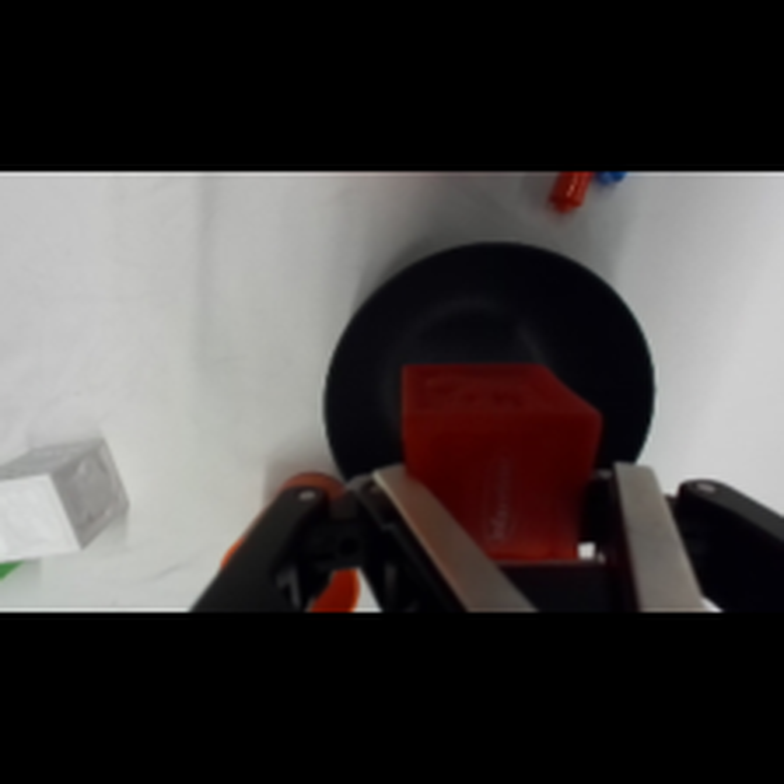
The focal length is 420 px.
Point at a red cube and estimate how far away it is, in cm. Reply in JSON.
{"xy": [495, 460], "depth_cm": 11.5}
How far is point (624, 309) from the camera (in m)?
0.215
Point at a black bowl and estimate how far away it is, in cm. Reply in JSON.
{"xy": [358, 376], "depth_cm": 25.2}
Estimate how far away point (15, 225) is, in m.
0.259
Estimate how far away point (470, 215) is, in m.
0.256
